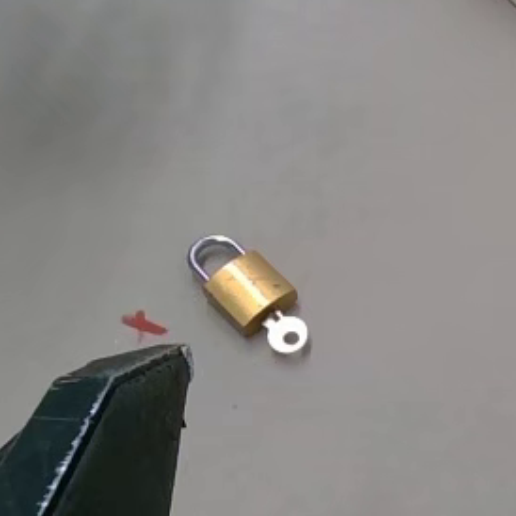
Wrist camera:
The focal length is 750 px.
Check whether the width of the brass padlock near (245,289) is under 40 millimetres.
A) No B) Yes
B)
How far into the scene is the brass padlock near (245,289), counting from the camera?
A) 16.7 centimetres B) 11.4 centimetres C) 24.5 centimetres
C)
